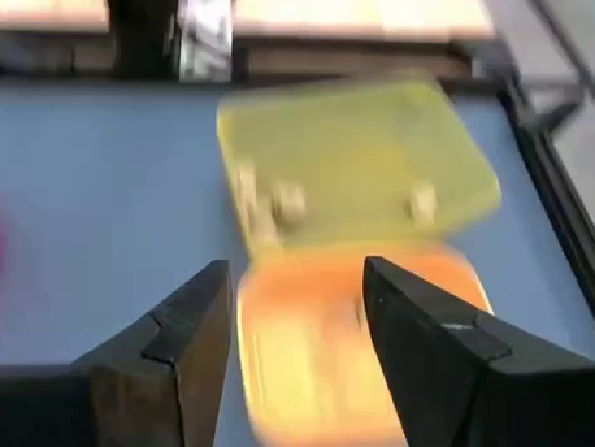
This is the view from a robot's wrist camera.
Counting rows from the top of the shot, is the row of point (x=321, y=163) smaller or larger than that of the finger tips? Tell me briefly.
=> The row number is smaller for point (x=321, y=163).
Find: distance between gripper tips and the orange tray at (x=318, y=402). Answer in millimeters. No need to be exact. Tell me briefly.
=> The orange tray at (x=318, y=402) is 199 mm away.
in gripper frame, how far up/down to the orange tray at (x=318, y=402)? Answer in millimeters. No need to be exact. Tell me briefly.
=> Move 157 mm down.
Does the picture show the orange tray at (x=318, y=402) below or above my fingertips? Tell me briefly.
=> In the picture, the orange tray at (x=318, y=402) is below the fingertips.
